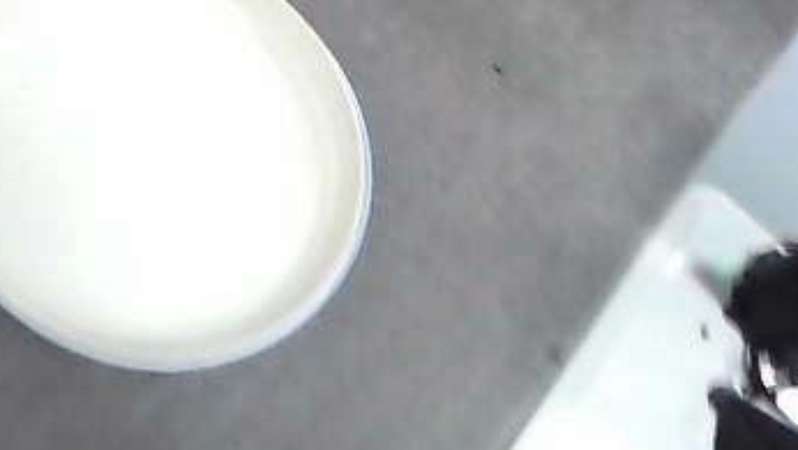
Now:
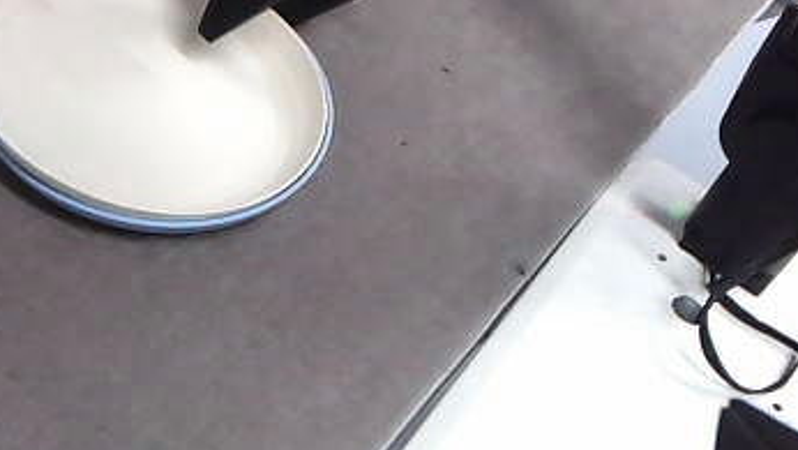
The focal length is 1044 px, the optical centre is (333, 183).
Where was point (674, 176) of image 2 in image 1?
[731, 214]
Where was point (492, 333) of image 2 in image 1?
[517, 445]
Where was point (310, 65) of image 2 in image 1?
[347, 102]
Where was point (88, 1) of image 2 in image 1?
out of view
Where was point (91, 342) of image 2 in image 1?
out of view
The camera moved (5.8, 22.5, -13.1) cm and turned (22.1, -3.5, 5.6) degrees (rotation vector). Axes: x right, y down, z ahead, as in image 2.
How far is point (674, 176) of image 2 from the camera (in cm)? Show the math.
Match in image 1: (731, 214)
Lens distortion: small
Corrected for the turn = (731, 214) rotated by (-22.1, 3.5, -5.6) degrees = (867, 601)
Disparity in y = 601 − 176 = 425 px
Pixels from centre = 601 − 183 = 418 px
Depth = (focal length × move down − pixels from centre × move ahead) / disparity = (1044 × 22.5 − 418 × (-13.1)) / 425 = (23490 − (-5475.8)) / 425 = 28965.8 / 425 = 68.2 cm
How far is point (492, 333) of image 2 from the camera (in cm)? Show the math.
Match in image 1: (517, 445)
Lens distortion: small
Corrected for the turn = (517, 445) rotated by (-22.1, 3.5, -5.6) degrees = (681, 925)
Disparity in y = 925 − 333 = 592 px
Pixels from centre = 925 − 183 = 742 px
Depth = (focal length × move down − pixels from centre × move ahead) / disparity = (1044 × 22.5 − 742 × (-13.1)) / 592 = (23490 − (-9720.2)) / 592 = 33210.2 / 592 = 56.1 cm
